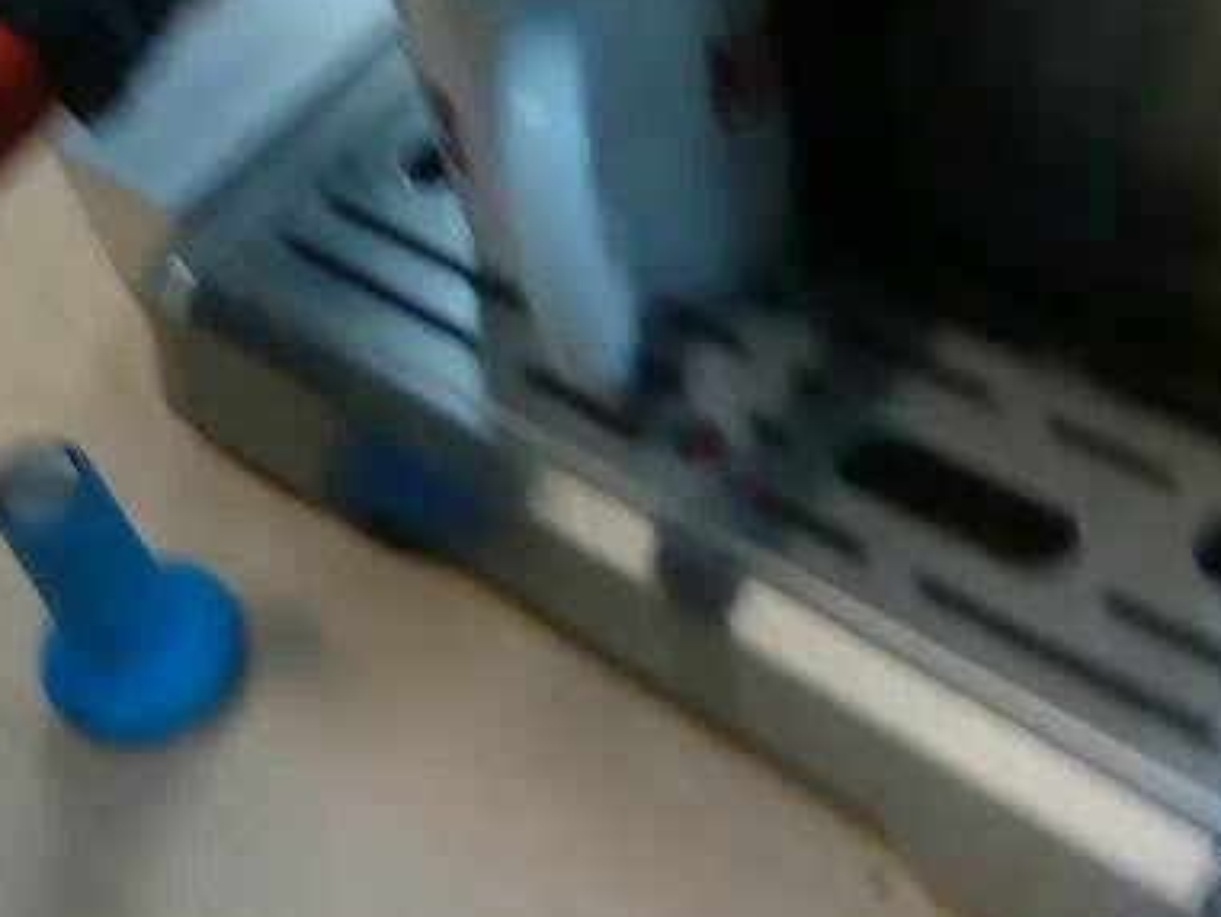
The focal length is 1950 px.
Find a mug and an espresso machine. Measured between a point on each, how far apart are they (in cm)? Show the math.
Mug: at (594, 49), depth ≈ 37.8 cm
Espresso machine: at (1123, 514), depth ≈ 38.9 cm
Difference across the image ≈ 13.7 cm
Depth difference = 38.9 − 37.8 = 1.1 cm
Straight-line distance = √(difference across the image² + depth difference²) = √(13.7² + 1.1²) = 13.7 cm
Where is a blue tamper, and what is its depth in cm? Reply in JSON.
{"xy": [145, 649], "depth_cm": 46.2}
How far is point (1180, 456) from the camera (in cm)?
39.5
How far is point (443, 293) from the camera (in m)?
0.46
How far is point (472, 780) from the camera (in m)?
0.45
